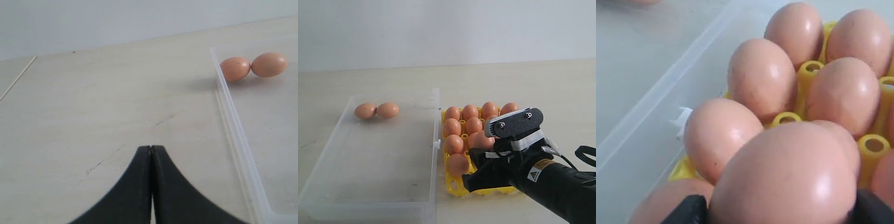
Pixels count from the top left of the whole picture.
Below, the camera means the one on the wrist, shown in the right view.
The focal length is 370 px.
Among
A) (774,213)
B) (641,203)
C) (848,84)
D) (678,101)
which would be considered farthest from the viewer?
(678,101)

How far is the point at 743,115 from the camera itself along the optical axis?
0.189 metres

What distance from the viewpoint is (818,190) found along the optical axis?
9.7 centimetres

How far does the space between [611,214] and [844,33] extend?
0.169 metres

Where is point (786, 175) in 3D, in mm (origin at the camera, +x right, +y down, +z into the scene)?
(11, 17, 97)

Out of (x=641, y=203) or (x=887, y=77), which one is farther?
(x=887, y=77)

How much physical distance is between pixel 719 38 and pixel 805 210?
0.157m

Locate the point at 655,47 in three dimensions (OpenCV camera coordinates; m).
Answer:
(-0.079, -0.057, 0.334)

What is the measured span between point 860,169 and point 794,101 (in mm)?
63

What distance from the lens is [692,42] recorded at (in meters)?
0.334

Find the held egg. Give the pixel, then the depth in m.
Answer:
(781, 202), 0.095 m

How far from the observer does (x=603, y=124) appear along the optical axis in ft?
0.923

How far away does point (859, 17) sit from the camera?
0.221 metres

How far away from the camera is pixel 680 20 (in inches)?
13.98

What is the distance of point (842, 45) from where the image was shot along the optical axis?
22.2 cm

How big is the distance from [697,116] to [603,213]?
0.074 metres

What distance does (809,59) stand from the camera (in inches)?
9.40
